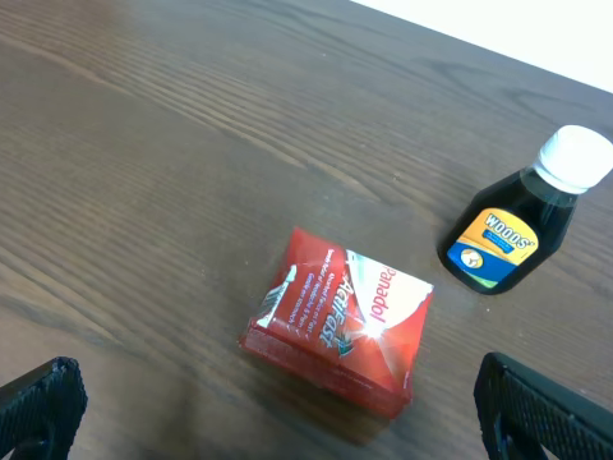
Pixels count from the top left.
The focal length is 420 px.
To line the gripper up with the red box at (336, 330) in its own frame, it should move 3 cm to the right and 6 cm down.
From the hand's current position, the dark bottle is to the right.
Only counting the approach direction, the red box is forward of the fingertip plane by 9 cm.
